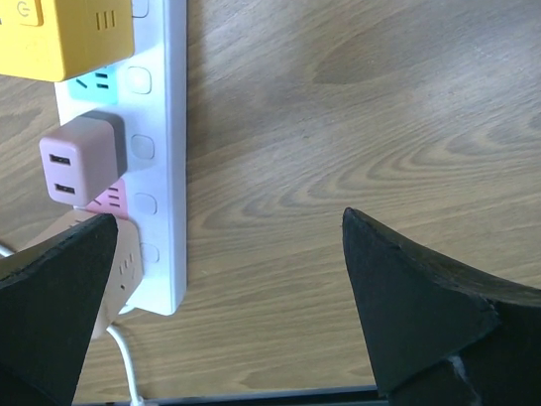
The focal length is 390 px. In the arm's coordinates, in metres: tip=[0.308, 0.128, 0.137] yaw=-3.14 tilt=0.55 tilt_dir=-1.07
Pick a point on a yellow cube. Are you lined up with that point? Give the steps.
Yellow cube: at (32, 4)
Going straight down, the gripper lands at: (282, 134)
Error right in the image ≈ -0.082 m
Error up in the image ≈ 0.078 m
Image right, in the arm's axes = (cos(yaw), sin(yaw)) = (cos(-3.14), sin(-3.14)) = (-1.000, -0.002)
Image up, in the arm's axes = (-sin(yaw), cos(yaw)) = (0.002, -1.000)
Move = error right × image right + error up × image up = -0.082 × (-1.000, -0.002) + 0.078 × (0.002, -1.000) = (0.082, -0.078) m
Target = tip + move = (0.308, 0.128) + (0.082, -0.078) = (0.390, 0.050) m
Distance to move = √(0.082² + (-0.078)²) = 0.113 m
Lined up (within 0.02 m)? 0.113 ≥ 0.02, so no
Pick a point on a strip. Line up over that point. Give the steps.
Strip: at (164, 127)
Going straight down, the gripper lands at: (282, 134)
Error right in the image ≈ -0.065 m
Error up in the image ≈ 0.010 m
Image right, in the arm's axes = (cos(yaw), sin(yaw)) = (cos(-3.14), sin(-3.14)) = (-1.000, -0.002)
Image up, in the arm's axes = (-sin(yaw), cos(yaw)) = (0.002, -1.000)
Move = error right × image right + error up × image up = -0.065 × (-1.000, -0.002) + 0.010 × (0.002, -1.000) = (0.065, -0.010) m
Target = tip + move = (0.308, 0.128) + (0.065, -0.010) = (0.373, 0.118) m
Distance to move = √(0.065² + (-0.010)²) = 0.066 m
Already lined up (within 0.02 m)? 0.066 ≥ 0.02, so no
